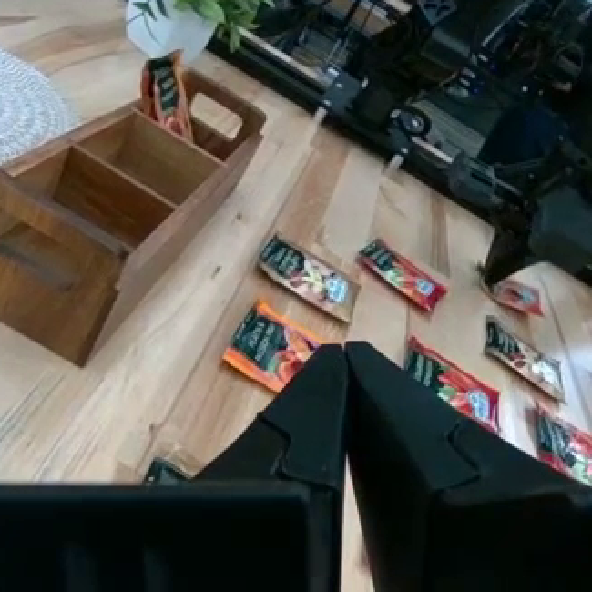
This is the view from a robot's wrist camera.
If the goal is clearance from the red tea sachet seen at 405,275, is the correct sideways move for the gripper right or left?
A. left B. right
A
would sliding the brown wooden three-compartment tray seen at 73,224 to the right take it further from the gripper?
A. Yes B. No
B
When the red tea sachet is the comparison point, does the brown wooden three-compartment tray seen at 73,224 sit farther from the camera or closer to it?
A. farther B. closer
B
